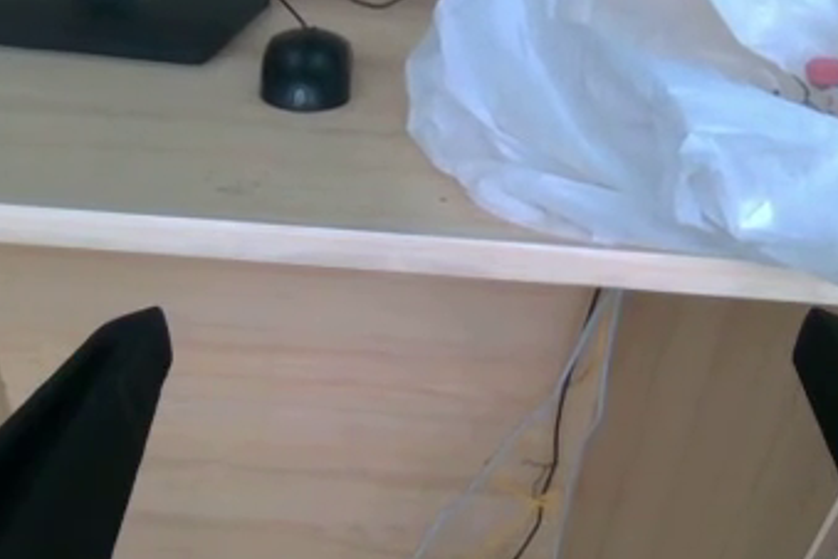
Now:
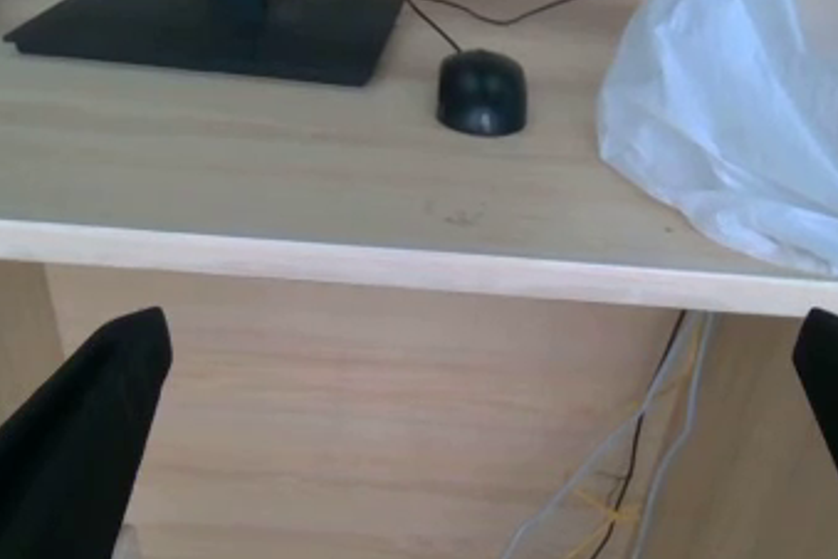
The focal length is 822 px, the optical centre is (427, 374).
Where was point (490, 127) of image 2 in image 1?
[304, 102]
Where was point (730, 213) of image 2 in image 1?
[491, 182]
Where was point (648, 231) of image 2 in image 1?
[424, 200]
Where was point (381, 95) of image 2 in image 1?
[218, 72]
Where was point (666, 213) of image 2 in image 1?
[450, 184]
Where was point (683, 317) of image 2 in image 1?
[593, 304]
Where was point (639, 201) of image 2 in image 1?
[430, 173]
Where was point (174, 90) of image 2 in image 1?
[6, 68]
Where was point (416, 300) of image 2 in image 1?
[330, 286]
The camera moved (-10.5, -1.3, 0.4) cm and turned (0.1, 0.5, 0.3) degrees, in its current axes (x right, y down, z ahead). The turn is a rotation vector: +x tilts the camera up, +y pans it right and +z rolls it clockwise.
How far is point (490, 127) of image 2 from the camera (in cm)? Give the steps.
In image 1: (304, 102)
Lens distortion: small
Corrected for the turn = (304, 102) rotated by (-0.1, -0.5, -0.3) degrees = (295, 104)
Parallax in x = 295 - 490 = -195 px
Pixels from centre = 295 - 427 = -132 px
Depth = (focal length * move right - pixels from centre * move ahead) / parallax = (822 * (-10.5) - (-132) * 0.4) / (-195) = (-8631 - (-52.8)) / (-195) = -8578.2 / (-195) = 44.0 cm
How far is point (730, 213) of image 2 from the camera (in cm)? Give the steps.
In image 1: (491, 182)
Lens distortion: small
Corrected for the turn = (491, 182) rotated by (-0.1, -0.5, -0.3) degrees = (483, 183)
Parallax in x = 483 - 730 = -247 px
Pixels from centre = 483 - 427 = 56 px
Depth = (focal length * move right - pixels from centre * move ahead) / parallax = (822 * (-10.5) - 56 * 0.4) / (-247) = (-8631 - 22.4) / (-247) = -8653.4 / (-247) = 35.0 cm
